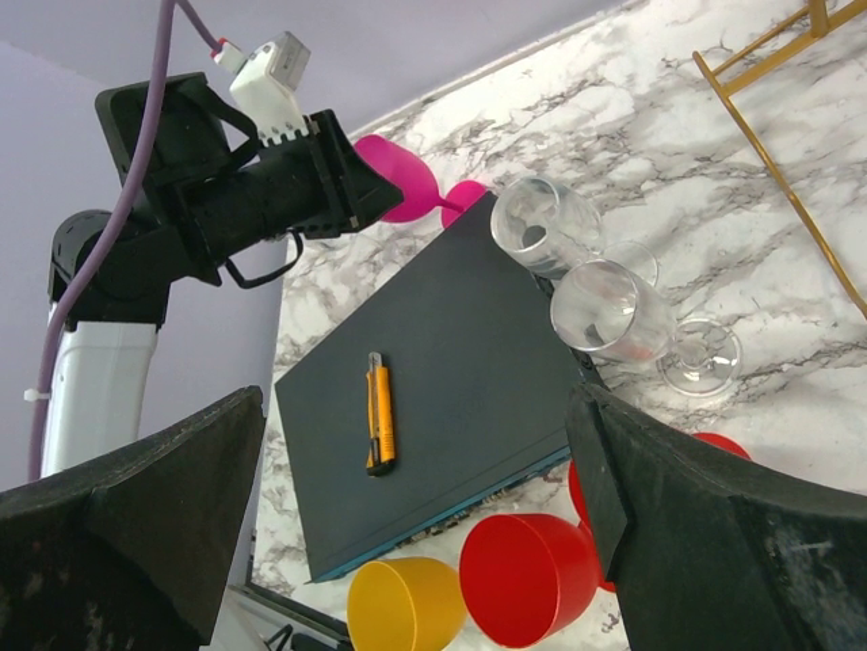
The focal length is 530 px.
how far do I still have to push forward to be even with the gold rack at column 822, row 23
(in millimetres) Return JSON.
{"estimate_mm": 341}
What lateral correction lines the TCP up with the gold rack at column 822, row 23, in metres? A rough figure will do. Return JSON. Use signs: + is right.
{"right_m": 0.29}
